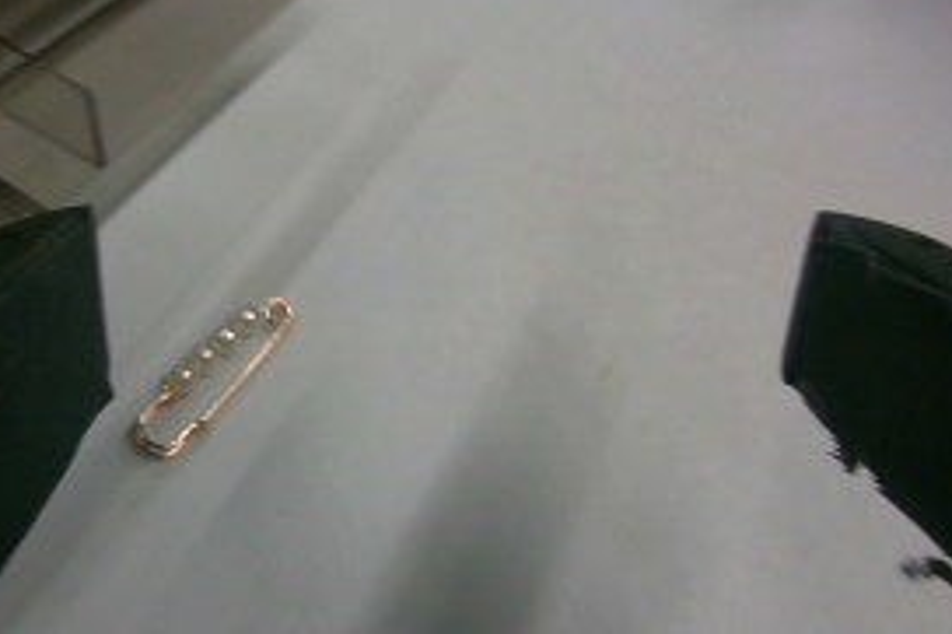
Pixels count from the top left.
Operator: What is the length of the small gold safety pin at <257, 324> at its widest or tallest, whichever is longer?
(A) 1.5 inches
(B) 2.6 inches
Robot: (A)
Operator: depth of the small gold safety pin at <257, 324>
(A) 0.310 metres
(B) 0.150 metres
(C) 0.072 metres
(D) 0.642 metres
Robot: (B)
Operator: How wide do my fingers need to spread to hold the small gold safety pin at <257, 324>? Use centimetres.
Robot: 1.1 centimetres
